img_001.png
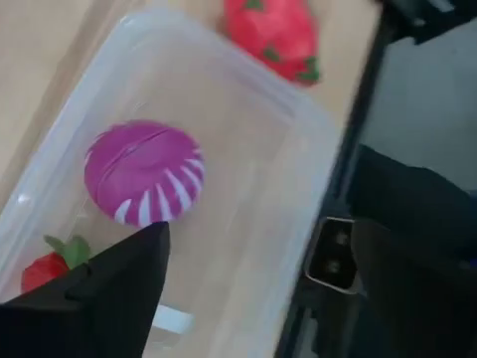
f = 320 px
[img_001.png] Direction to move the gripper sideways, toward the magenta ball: left.
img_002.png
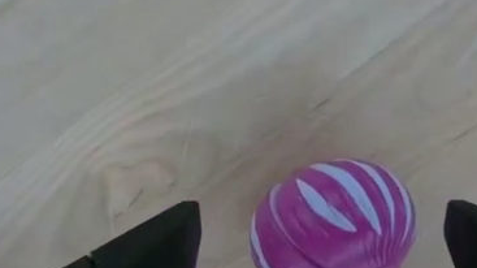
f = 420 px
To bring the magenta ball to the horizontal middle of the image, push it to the left.
